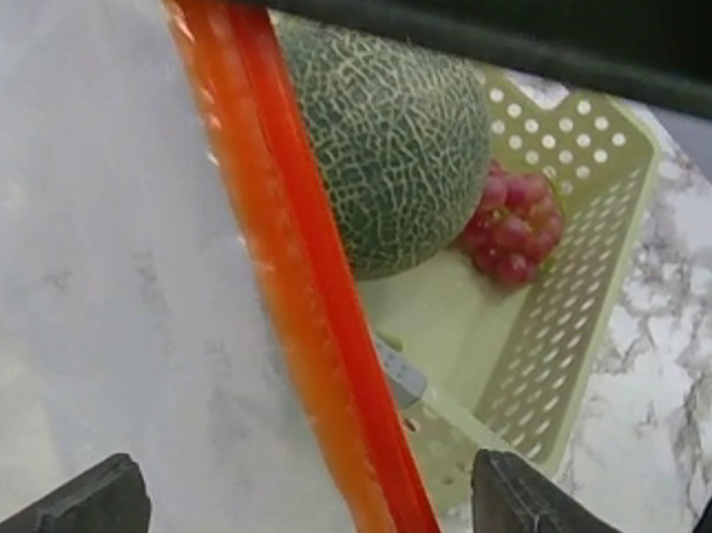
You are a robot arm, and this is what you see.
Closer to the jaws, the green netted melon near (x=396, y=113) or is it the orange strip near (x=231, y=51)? the orange strip
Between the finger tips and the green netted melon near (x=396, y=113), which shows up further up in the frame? the green netted melon near (x=396, y=113)
